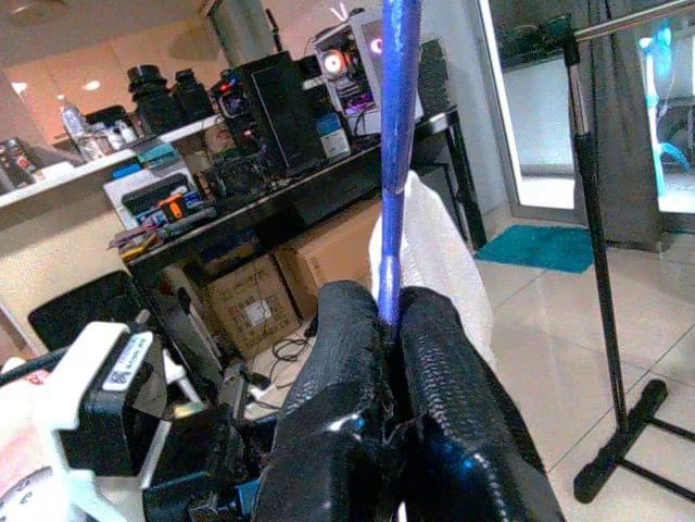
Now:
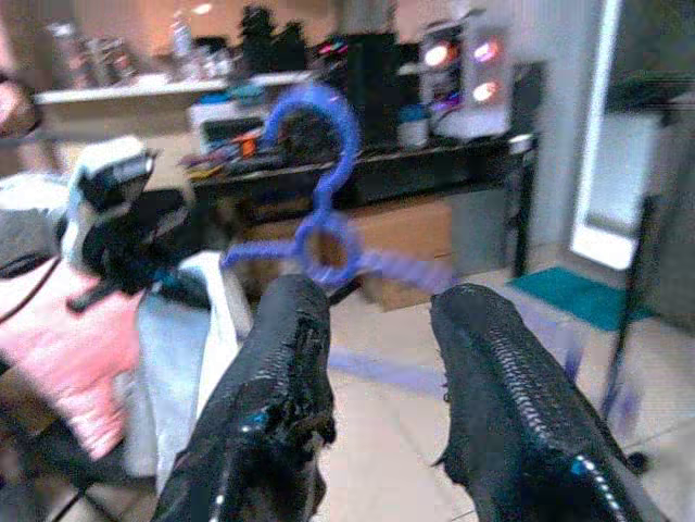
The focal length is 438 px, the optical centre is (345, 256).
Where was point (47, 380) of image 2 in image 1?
out of view
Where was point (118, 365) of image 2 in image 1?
hidden
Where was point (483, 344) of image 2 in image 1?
on the gripper
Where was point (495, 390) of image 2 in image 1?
on the gripper
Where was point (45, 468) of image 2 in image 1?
out of view
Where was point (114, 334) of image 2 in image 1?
hidden
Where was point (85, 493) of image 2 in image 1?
out of view
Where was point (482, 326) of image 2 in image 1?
on the gripper
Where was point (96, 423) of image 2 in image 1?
out of view
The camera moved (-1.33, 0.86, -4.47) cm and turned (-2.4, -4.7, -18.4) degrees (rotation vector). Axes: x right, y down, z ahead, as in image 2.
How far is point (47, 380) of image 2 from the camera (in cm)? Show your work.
Match in image 1: out of view, so can't triangulate
Depth ≈ 78.0 cm
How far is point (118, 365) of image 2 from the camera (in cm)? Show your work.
Match in image 1: hidden, so can't triangulate
Depth ≈ 83.2 cm
